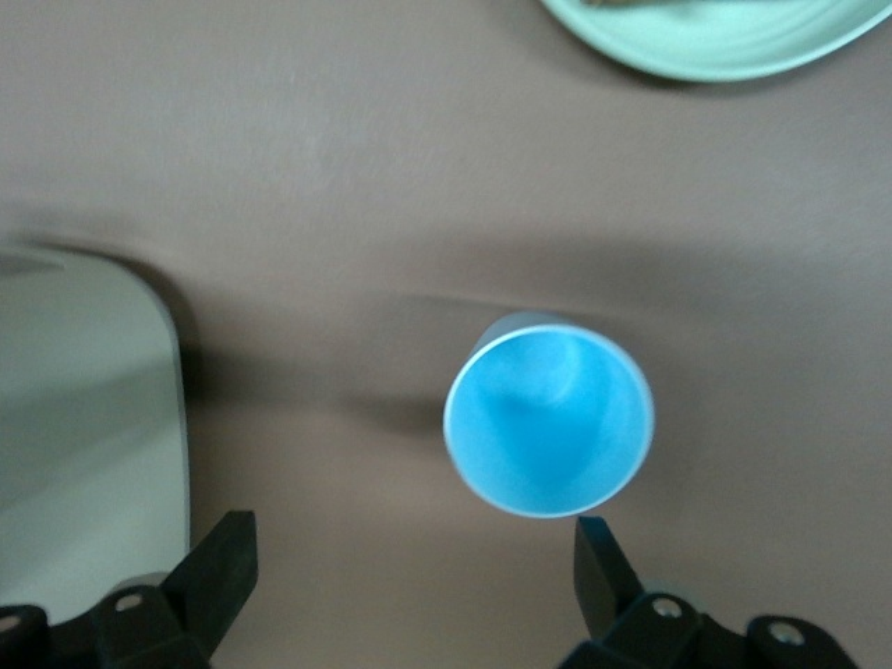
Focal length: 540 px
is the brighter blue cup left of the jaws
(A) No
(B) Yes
A
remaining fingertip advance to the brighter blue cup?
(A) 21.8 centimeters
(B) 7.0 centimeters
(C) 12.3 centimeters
C
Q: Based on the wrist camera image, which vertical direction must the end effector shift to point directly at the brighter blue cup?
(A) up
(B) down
A
